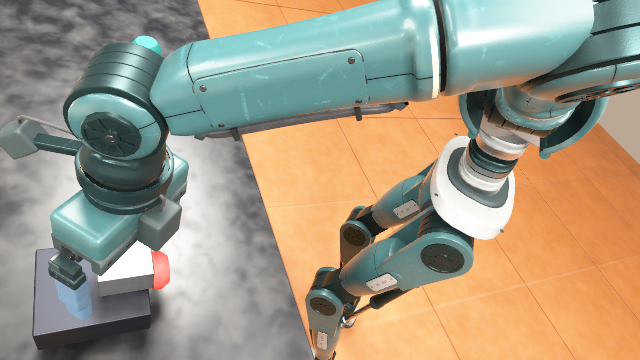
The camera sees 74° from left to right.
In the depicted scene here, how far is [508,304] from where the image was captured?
199.3 centimetres

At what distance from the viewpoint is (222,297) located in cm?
54.8

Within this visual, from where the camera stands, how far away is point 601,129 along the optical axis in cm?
361.4

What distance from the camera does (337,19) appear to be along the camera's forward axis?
24.4cm

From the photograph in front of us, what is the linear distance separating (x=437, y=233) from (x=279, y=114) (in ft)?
2.107

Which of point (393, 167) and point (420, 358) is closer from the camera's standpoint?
point (420, 358)

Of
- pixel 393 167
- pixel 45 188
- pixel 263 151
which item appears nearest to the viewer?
pixel 45 188

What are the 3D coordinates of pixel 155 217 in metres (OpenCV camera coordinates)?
(-0.134, 0.030, 0.346)

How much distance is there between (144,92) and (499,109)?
0.395 meters

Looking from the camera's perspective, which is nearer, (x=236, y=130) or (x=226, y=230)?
(x=236, y=130)

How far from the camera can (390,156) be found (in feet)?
7.965

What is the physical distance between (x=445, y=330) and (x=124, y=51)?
179.4 cm

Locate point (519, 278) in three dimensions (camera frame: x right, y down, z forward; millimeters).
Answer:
(997, 492, 2129)

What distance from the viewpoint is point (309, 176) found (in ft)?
6.928

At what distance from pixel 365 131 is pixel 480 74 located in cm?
228.8

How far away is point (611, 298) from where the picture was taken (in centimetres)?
225.7

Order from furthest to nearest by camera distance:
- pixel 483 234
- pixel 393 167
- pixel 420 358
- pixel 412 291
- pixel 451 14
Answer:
pixel 393 167, pixel 412 291, pixel 420 358, pixel 483 234, pixel 451 14

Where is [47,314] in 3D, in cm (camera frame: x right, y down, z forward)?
(-27.7, 13.7, 43.4)

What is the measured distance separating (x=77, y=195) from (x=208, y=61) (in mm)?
166

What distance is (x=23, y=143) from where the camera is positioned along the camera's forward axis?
32.1 cm

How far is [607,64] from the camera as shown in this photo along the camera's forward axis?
0.232 m

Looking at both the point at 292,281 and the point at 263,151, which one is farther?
the point at 263,151

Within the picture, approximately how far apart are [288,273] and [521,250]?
1323mm
